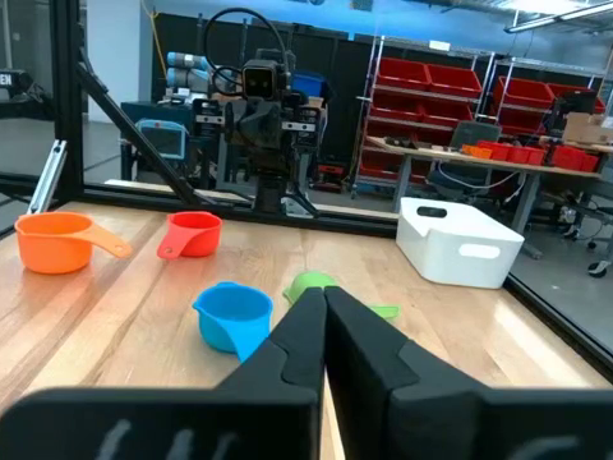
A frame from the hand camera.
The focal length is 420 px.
Taking horizontal pixel position as a number rising toward the right, does the red cup located at (194, 228) score lower than the orange cup located at (58, 235)?
No

Suppose the orange cup located at (58, 235) gets towed away from the light blue cup located at (234, 307). Which side of the orange cup located at (58, 235) is at the front, left or right?
Left

